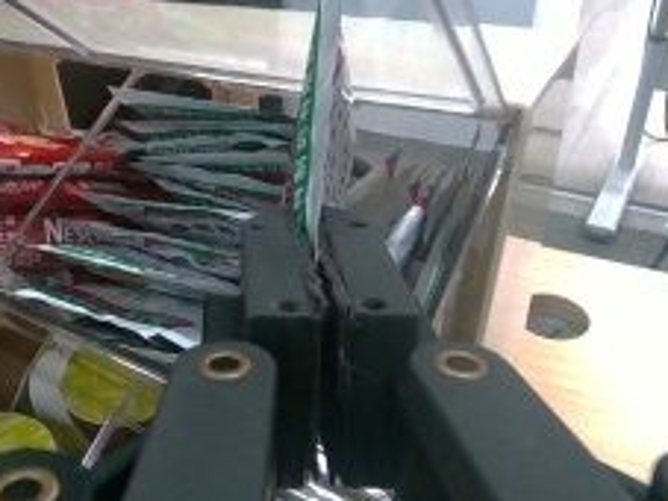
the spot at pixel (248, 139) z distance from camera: 7.8 inches
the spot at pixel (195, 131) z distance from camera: 8.1 inches
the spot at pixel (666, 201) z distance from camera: 71.9 inches
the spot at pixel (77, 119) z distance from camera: 13.3 inches
